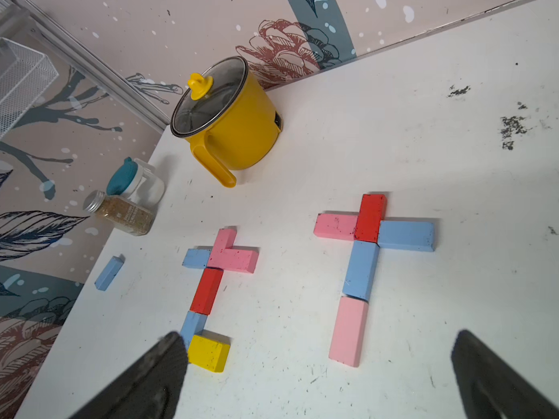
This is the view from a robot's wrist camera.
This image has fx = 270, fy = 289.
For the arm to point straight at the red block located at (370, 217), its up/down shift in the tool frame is 4 in down.
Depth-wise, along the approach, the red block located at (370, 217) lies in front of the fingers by 9 in.
